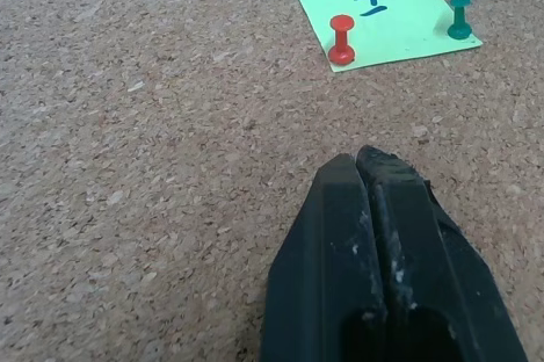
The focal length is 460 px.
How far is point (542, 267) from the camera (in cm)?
9.8
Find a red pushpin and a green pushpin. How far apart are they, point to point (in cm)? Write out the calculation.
Red pushpin: pixel (342, 41), depth ~ 13.3 cm
Green pushpin: pixel (459, 19), depth ~ 14.7 cm
Gap across the image ~ 4.0 cm
Depth gap = 14.7 - 13.3 = 1.4 cm
Distance = sqrt(gap across the image**2 + depth gap**2) = sqrt(4.0**2 + 1.4**2) = 4.2 cm
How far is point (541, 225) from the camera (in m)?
0.105
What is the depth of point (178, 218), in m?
0.101
